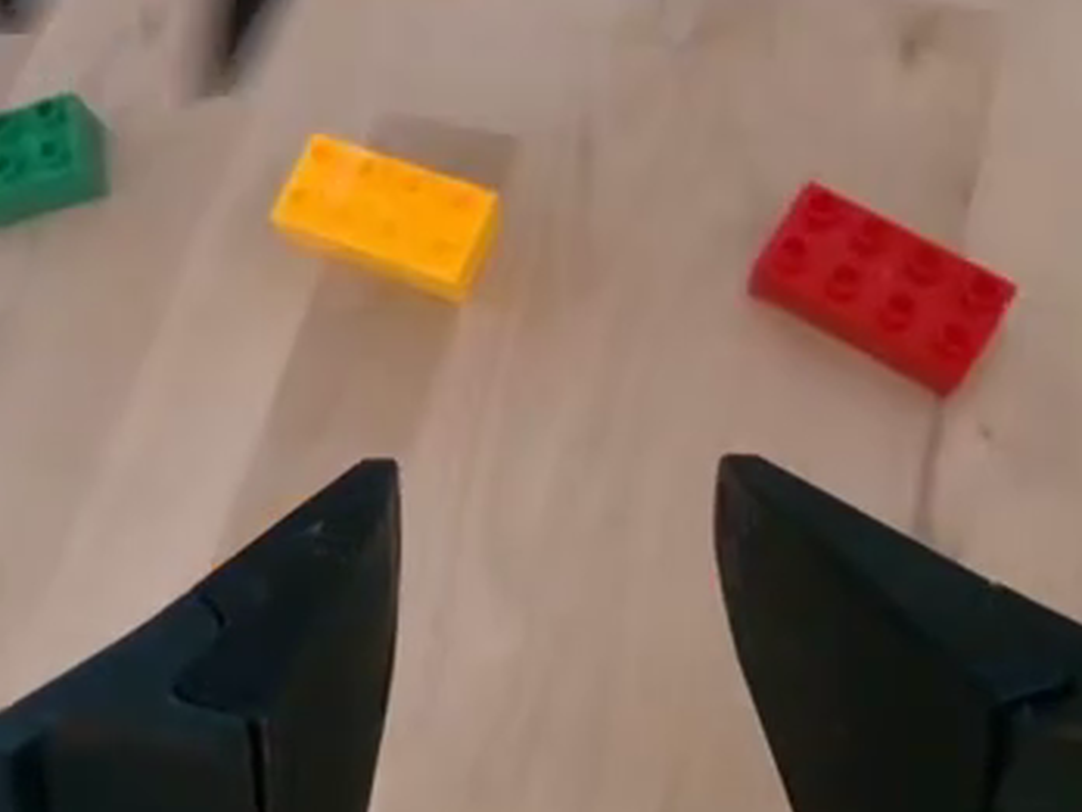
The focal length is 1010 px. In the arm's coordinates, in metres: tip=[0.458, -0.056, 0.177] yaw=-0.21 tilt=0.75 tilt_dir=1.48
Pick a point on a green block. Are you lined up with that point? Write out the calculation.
Green block: at (38, 160)
Where the gripper would land if lowered vertically: (580, 650)
Offset right in the picture ≈ -0.171 m
Offset up in the picture ≈ 0.154 m
Picture right, in the arm's axes = (cos(yaw), sin(yaw)) = (cos(-0.21), sin(-0.21)) = (0.978, -0.208)
Picture up, in the arm's axes = (-sin(yaw), cos(yaw)) = (0.208, 0.978)
Move = offset right * picture right + offset up * picture up = -0.171 * (0.978, -0.208) + 0.154 * (0.208, 0.978) = (-0.135, 0.186) m
New position = tip + move = (0.458, -0.056) + (-0.135, 0.186) = (0.323, 0.130) m
Distance to move = sqrt((-0.135)^2 + 0.186^2) = 0.230 m
Lined up (within 0.02 m)? 0.230 >= 0.02, so no
